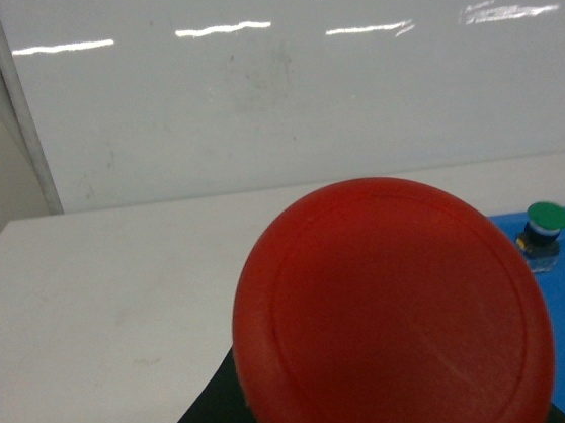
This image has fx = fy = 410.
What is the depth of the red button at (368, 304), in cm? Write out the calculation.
Physical size ≈ 5.1 cm
Endpoints: (234, 304), (545, 304)
Apparent size = 545 − 234 = 311 px
Depth = focal length × physical size ÷ apparent size = 410 × 5.1 ÷ 311 = 6.7 cm
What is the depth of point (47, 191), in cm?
59.0
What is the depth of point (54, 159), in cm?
57.5
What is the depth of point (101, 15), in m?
0.513
